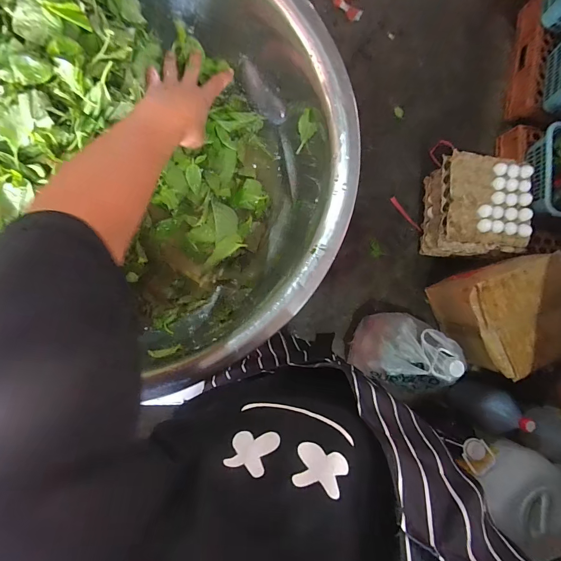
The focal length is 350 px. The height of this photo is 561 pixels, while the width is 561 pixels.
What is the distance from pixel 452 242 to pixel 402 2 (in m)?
0.905

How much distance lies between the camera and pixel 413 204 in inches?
51.20

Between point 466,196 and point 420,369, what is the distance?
0.562m

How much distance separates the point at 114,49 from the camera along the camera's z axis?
39.7 cm

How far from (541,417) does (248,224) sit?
49.43 inches

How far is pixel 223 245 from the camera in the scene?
0.516 metres

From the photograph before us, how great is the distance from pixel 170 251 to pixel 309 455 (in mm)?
384

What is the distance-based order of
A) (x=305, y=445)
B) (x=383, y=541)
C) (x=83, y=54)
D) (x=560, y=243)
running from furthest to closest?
(x=560, y=243)
(x=83, y=54)
(x=305, y=445)
(x=383, y=541)

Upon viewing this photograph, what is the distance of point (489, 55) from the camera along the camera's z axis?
4.159 ft

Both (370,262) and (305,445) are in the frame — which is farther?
(370,262)

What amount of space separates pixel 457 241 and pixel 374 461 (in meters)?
1.080

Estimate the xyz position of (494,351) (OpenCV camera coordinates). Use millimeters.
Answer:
(646, 214, 1062)

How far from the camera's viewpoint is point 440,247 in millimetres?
1171

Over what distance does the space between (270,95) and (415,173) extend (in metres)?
0.900

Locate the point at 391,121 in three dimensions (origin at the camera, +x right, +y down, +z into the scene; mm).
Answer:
(390, -559, 1240)

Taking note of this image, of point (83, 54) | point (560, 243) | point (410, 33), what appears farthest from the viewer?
point (410, 33)

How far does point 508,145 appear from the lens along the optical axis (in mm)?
1271

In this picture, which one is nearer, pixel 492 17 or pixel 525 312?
pixel 525 312

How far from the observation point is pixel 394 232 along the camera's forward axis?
1.209 meters

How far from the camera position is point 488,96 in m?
1.296

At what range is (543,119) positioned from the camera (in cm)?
118.5

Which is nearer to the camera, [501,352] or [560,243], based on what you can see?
[501,352]

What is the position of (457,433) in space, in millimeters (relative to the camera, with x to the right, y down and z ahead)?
(551, 475, 1094)
